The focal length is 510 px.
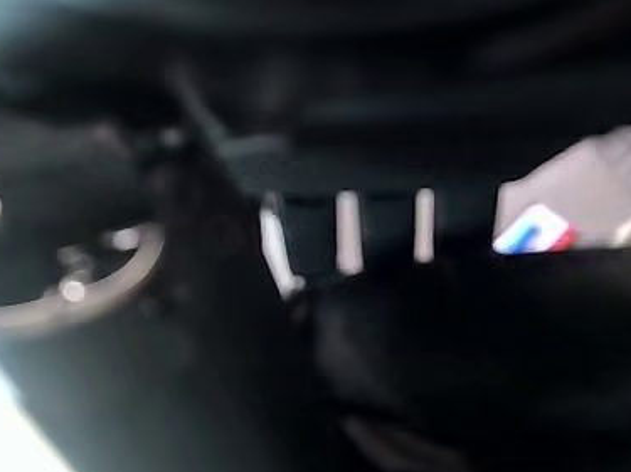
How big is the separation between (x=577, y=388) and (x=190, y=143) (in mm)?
71

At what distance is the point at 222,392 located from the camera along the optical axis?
6.4cm

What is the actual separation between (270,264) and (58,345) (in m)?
0.027

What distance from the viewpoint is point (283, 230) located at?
0.444 ft

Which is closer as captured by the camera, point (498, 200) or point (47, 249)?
point (47, 249)

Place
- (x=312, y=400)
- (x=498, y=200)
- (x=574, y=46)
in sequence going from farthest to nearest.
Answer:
(x=498, y=200) → (x=312, y=400) → (x=574, y=46)

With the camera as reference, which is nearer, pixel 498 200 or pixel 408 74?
pixel 408 74

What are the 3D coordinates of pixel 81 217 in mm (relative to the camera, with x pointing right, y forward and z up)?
(-26, 61, 2)

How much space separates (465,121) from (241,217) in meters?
0.030

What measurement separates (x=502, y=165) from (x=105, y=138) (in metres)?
0.048

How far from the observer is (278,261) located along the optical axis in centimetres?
13.9

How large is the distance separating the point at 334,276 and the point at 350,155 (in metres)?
0.066

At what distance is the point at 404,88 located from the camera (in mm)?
58

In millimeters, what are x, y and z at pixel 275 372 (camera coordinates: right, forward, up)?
(-6, 69, -19)

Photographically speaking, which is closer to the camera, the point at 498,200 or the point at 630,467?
the point at 630,467

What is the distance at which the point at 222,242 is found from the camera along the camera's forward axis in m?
0.065

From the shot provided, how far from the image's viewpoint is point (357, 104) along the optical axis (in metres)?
0.059

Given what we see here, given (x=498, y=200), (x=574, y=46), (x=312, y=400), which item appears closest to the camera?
(x=574, y=46)

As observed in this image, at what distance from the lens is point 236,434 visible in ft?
0.215

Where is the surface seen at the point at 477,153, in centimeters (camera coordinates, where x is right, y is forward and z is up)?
(2.1, 6.6, 1.1)

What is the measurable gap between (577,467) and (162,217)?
0.071 m

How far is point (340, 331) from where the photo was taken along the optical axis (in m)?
0.101

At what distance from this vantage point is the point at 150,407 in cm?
6.2
